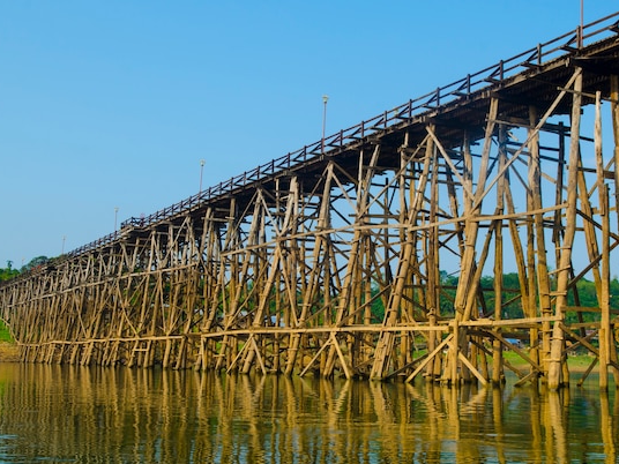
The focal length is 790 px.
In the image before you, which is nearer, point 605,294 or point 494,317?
point 605,294

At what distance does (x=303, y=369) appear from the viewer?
30125mm

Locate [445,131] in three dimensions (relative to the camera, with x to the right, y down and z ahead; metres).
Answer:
(4.40, -3.28, 25.62)

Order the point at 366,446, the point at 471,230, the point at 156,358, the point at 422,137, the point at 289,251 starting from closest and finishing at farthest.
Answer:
1. the point at 366,446
2. the point at 471,230
3. the point at 422,137
4. the point at 289,251
5. the point at 156,358

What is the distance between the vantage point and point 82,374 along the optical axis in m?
36.3

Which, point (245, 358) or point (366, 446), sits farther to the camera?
point (245, 358)

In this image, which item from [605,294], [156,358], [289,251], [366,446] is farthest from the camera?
[156,358]

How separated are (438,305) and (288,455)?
1524 cm

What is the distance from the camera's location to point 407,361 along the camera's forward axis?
86.6ft

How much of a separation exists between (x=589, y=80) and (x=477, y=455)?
13876 mm

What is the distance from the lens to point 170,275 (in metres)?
43.9

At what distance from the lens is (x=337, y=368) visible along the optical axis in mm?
33017

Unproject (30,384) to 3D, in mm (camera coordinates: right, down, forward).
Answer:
(-9625, 5281, 27281)

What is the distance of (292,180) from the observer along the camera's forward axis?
31682 mm

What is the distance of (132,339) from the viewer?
1696 inches

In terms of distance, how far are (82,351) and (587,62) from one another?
136ft

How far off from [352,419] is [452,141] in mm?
15072

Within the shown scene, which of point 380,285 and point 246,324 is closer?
point 380,285

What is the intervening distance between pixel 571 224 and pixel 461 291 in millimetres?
3801

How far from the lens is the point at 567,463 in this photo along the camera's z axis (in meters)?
9.09

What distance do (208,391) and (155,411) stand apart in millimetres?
5916

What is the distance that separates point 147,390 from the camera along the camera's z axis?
22904 millimetres

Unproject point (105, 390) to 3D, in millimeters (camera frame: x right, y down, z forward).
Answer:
(-5970, 4651, 23154)
